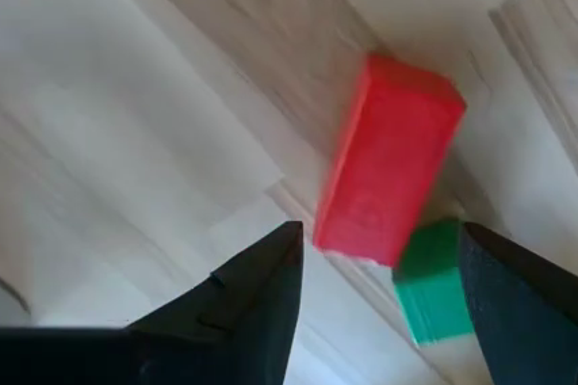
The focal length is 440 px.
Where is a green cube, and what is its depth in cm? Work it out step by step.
Location: (428, 281)
Edges: (424, 226), (437, 341)
Apparent span = √((437 - 424)² + (341 - 226)²) = 116 px
Actual span ≈ 4.2 cm
Distance from the camera = focal length × actual span / apparent span = 440 × 4.2 / 116 = 15.9 cm
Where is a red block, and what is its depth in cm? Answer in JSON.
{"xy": [409, 105], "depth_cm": 12.3}
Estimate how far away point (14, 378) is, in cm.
3.5
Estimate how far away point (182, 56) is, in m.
0.147
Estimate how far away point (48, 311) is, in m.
0.196
